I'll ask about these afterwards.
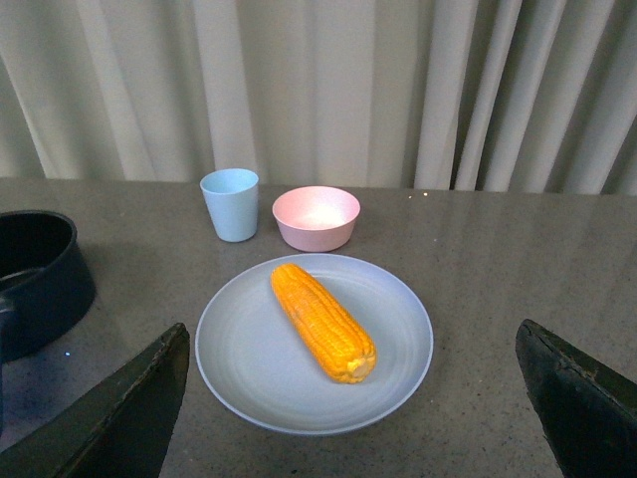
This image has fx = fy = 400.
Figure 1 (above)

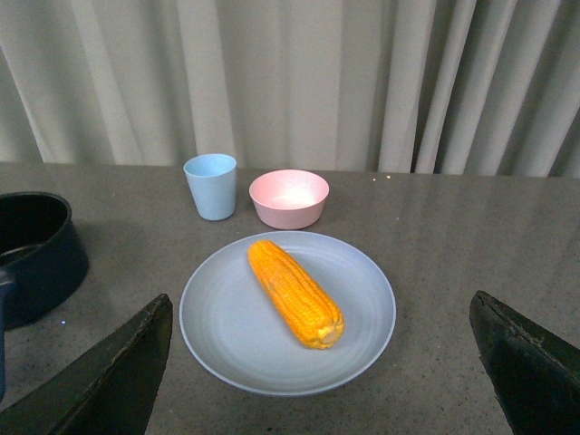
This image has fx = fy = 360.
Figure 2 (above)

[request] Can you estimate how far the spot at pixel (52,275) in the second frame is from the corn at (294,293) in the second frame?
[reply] ~10.8 inches
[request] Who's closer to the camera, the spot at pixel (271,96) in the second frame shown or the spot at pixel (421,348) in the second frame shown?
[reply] That's the spot at pixel (421,348) in the second frame shown.
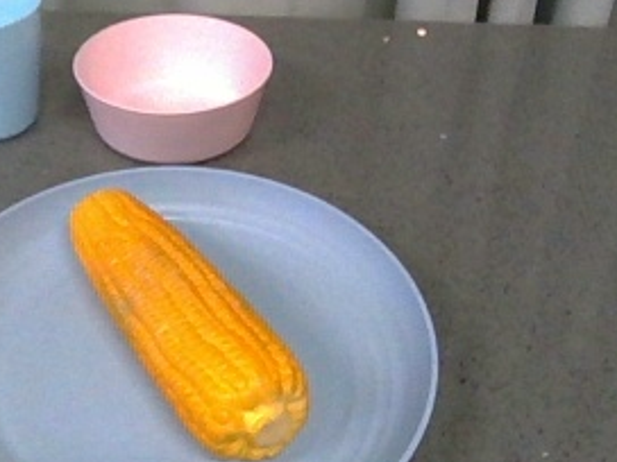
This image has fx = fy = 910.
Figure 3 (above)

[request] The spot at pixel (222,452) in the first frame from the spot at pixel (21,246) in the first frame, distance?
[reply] It comes to 14.7 inches.
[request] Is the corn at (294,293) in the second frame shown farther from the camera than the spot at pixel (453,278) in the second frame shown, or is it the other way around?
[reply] I think the spot at pixel (453,278) in the second frame shown.
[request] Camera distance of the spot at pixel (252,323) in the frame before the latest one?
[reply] That's 15.1 inches.
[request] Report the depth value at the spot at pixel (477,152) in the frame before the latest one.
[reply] About 26.8 inches from the camera.
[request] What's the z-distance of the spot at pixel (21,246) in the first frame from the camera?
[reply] That's 19.0 inches.
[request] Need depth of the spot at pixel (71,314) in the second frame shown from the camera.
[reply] Estimated at 16.0 inches.
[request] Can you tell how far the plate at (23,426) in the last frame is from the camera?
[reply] Around 14.6 inches.
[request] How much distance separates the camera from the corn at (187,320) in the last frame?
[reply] 14.3 inches from the camera.
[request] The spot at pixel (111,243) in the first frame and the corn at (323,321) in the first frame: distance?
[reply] Somewhere around 14.5 inches.
